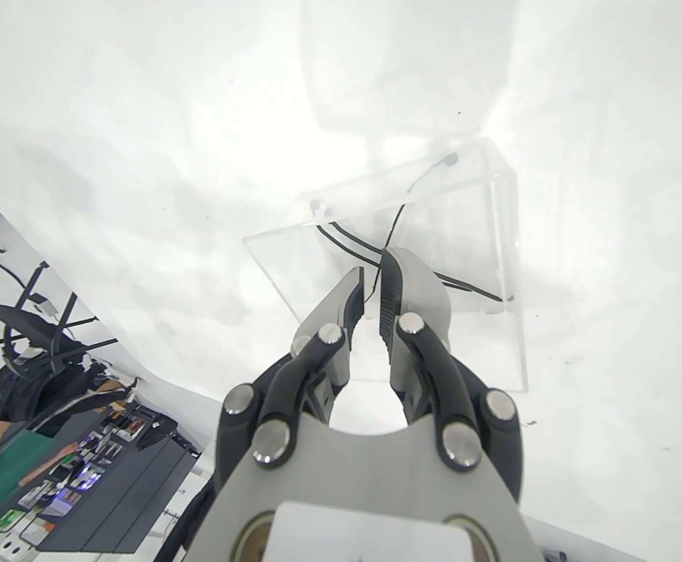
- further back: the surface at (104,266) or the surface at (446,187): the surface at (104,266)
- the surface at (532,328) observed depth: 12.4cm
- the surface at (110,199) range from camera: 19.1cm
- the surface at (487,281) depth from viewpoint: 11.7cm
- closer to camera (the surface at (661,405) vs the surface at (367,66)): the surface at (367,66)
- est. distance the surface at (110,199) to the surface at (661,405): 36.5cm
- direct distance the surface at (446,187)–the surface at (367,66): 5.3cm
